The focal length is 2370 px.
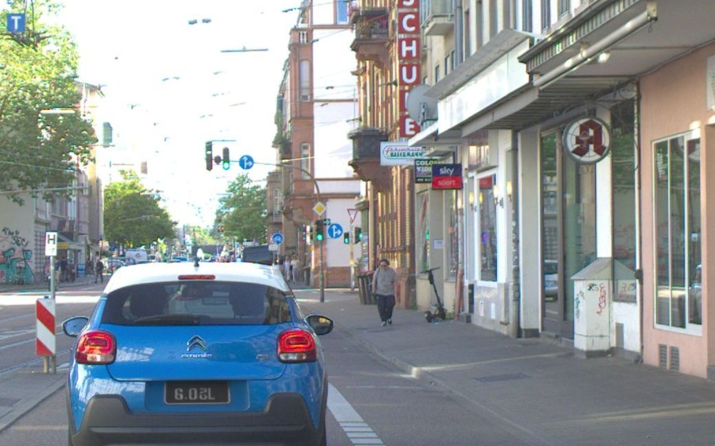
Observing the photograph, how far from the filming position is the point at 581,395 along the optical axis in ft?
84.0

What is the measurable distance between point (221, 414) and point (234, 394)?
0.17 metres

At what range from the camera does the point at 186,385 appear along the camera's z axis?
1462 cm

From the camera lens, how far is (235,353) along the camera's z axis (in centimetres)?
1466

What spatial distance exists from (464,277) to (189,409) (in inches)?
1850

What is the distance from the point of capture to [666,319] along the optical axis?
29.3m

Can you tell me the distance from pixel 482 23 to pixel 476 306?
243 inches

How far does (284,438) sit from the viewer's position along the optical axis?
14.6 metres

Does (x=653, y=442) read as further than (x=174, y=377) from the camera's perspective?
Yes

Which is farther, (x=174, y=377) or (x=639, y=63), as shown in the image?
(x=639, y=63)

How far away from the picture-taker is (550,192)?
41847mm

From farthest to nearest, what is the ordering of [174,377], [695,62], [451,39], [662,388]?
[451,39], [695,62], [662,388], [174,377]

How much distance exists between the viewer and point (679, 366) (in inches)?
1119

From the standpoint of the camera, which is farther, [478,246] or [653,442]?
[478,246]

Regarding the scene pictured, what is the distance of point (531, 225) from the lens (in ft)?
145

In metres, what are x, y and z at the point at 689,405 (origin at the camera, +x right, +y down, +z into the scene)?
(3.20, 1.75, 22.99)

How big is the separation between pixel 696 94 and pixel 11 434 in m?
10.0

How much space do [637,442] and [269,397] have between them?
5.70m

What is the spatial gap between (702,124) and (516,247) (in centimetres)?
1852

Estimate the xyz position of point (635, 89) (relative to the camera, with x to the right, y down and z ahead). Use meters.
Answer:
(3.61, -1.73, 31.00)

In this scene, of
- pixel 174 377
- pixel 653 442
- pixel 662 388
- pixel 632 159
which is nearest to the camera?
pixel 174 377

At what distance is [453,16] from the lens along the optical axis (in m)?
53.6

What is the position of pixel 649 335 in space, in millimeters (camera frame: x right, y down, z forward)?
(3750, 1445, 30652)
